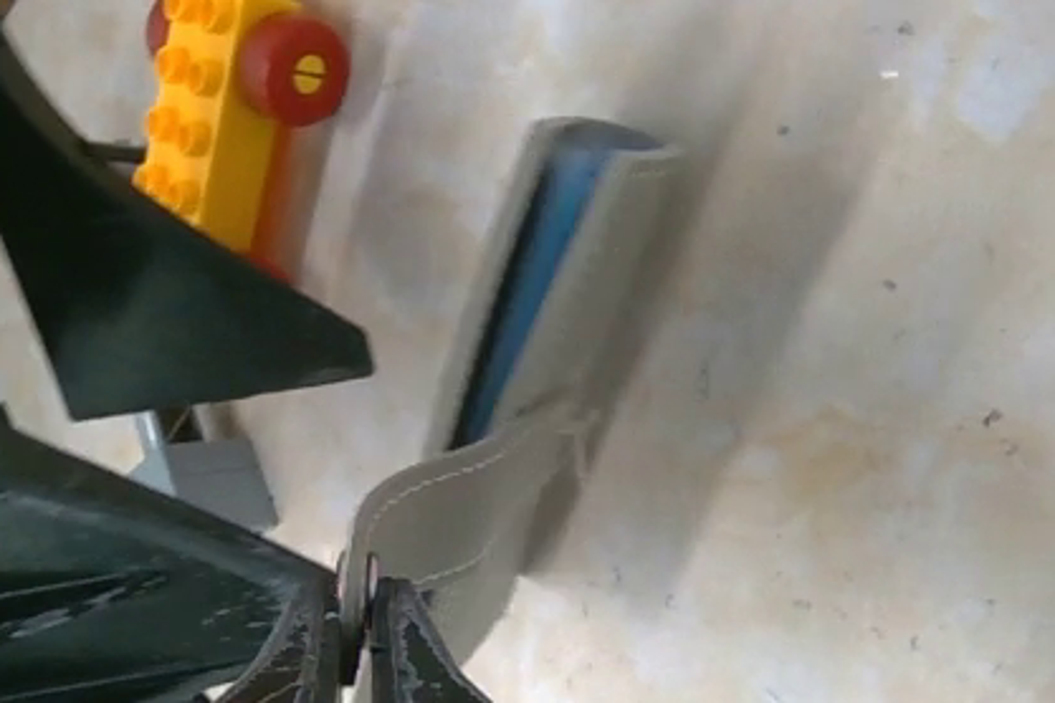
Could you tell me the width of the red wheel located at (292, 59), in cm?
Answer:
About 2.9 cm
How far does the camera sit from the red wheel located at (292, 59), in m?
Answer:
About 0.274 m
